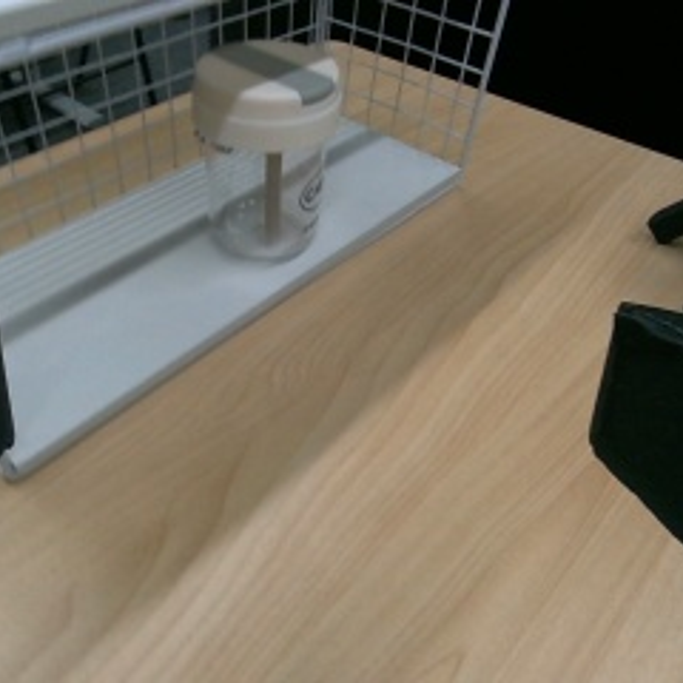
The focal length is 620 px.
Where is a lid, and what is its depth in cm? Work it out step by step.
Location: (266, 81)
Edges: (194, 96), (340, 96)
Span in the image = 340 - 194 = 146 px
Real span: about 7.7 cm
Depth = focal length * real span / span in the image = 620 * 7.7 / 146 = 32.7 cm
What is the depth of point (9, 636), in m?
0.254
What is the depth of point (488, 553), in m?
0.281
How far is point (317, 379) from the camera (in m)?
0.351
